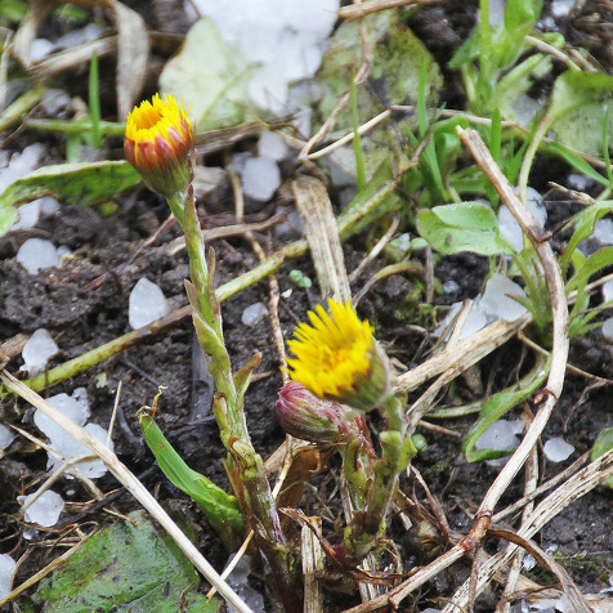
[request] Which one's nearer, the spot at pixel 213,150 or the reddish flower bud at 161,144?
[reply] the reddish flower bud at 161,144
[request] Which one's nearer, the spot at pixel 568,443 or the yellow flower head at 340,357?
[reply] the yellow flower head at 340,357
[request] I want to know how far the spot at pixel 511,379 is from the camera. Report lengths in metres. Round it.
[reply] 0.27m
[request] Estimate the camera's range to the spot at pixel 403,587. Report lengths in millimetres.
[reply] 235mm
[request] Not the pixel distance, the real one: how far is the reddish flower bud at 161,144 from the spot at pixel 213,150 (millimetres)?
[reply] 96mm
